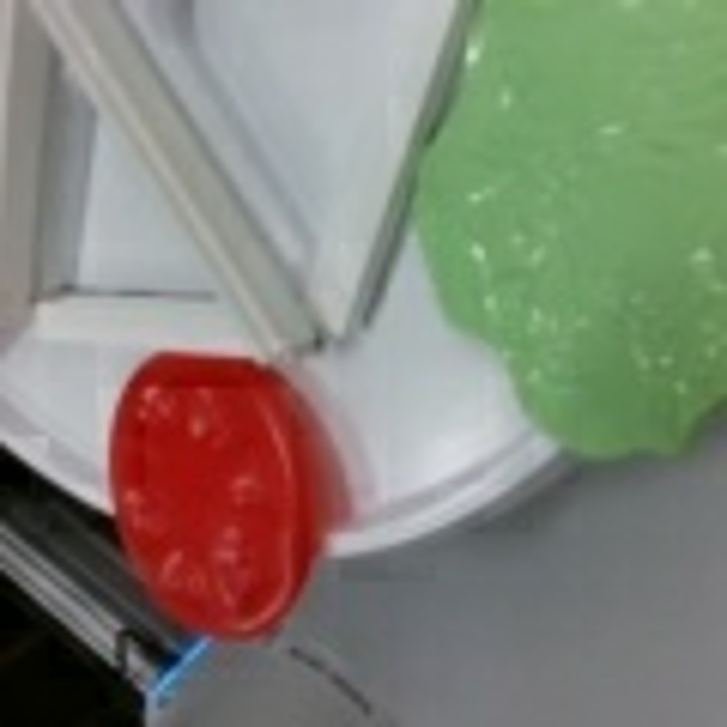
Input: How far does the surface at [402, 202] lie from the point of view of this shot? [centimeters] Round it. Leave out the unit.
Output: 16
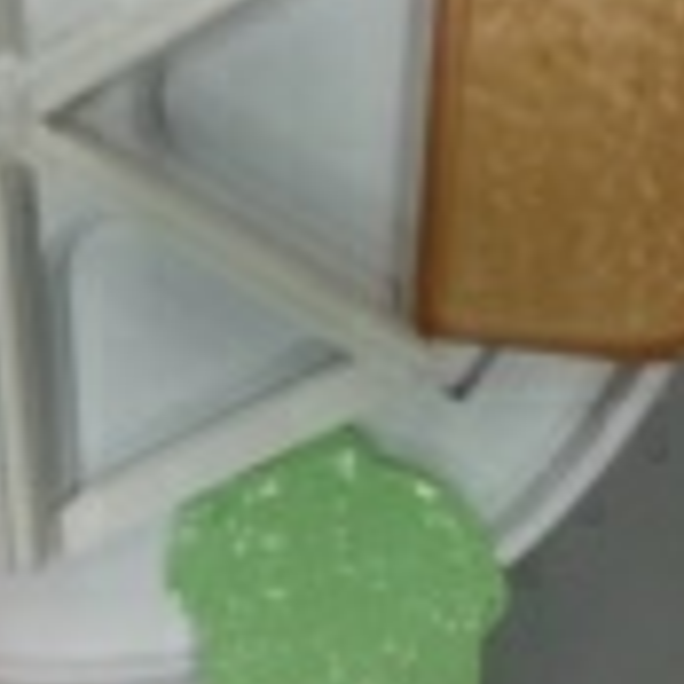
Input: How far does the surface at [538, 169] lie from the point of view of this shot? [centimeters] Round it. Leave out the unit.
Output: 21
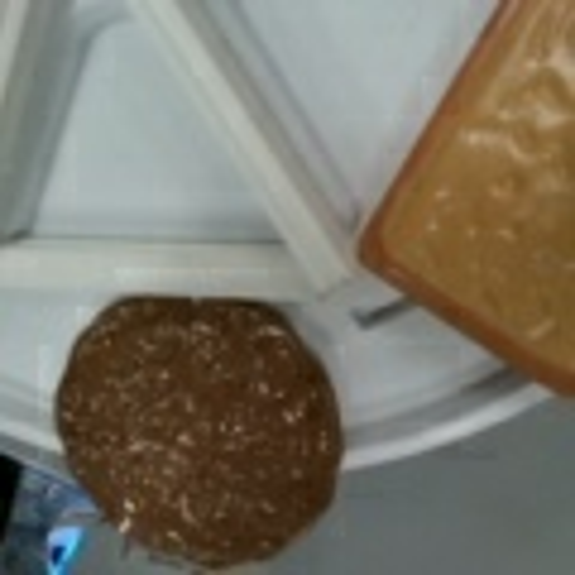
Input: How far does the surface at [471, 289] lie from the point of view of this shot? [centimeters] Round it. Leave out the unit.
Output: 14
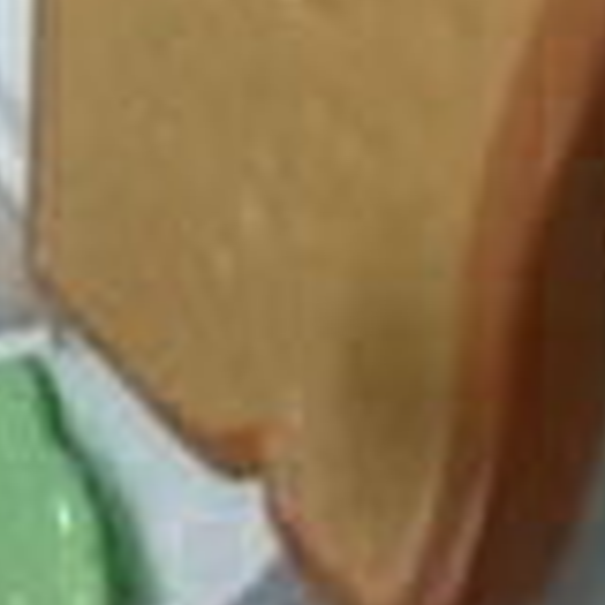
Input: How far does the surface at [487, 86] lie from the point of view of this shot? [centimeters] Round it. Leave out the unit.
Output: 8
